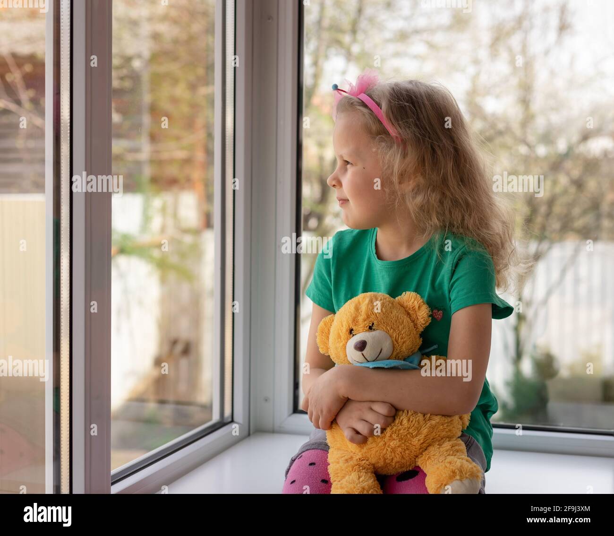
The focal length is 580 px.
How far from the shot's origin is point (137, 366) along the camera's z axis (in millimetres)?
2178

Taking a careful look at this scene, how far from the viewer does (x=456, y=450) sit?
87 centimetres

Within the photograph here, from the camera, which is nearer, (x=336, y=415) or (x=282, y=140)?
(x=336, y=415)

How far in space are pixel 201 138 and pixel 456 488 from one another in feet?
5.96

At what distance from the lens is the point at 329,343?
0.97m

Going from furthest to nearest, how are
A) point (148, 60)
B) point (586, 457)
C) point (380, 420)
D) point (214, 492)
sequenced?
point (148, 60) → point (586, 457) → point (214, 492) → point (380, 420)

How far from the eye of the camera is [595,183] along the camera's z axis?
1393mm

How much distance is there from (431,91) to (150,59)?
1595 mm

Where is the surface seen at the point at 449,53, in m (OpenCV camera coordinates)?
(0.36, -0.53, 1.44)

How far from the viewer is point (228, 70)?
56.0 inches

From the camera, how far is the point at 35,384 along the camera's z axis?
0.88 metres

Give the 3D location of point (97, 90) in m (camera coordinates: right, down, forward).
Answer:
(-0.33, -0.28, 0.90)

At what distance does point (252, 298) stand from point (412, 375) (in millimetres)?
671

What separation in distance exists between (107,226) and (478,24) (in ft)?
3.38

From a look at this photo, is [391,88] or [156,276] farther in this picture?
[156,276]

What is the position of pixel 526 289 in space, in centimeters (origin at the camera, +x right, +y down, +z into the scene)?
(56, 5, 146)

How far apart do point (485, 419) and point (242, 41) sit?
102 centimetres

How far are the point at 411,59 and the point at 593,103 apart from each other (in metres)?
0.45

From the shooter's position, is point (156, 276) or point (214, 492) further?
point (156, 276)

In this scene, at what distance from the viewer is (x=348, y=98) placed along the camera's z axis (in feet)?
3.44

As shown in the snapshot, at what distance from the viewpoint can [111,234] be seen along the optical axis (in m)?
0.95

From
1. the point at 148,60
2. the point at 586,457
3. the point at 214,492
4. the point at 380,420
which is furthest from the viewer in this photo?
the point at 148,60

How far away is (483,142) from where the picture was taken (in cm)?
135
